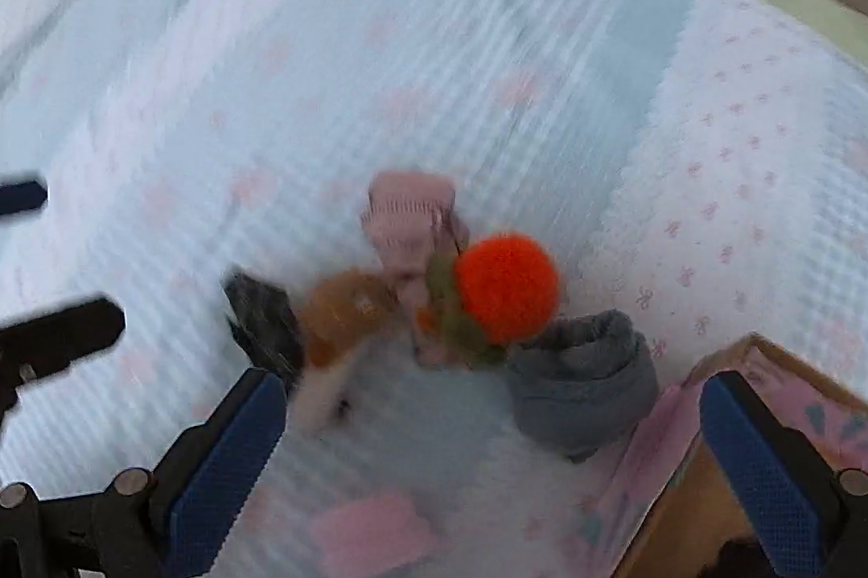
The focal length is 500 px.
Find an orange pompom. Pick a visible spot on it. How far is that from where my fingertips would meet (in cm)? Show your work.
Where the fingertips would meet: at (493, 363), depth ~ 12.9 cm
Orange pompom: at (508, 279), depth ~ 30.2 cm
Ahead = object depth - fingertip depth = 30.2 - 12.9 = 17.3 cm
Right of the fingertips ~ 1.0 cm
Down from the fingertips ~ -0.5 cm
Straight-line distance = sqrt(ahead**2 + right**2 + down**2) = sqrt(17.3**2 + 1.0**2 + (-0.5)**2) = 17.3 cm
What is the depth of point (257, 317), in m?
0.304
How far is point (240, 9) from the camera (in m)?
0.491
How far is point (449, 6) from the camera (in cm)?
46.0
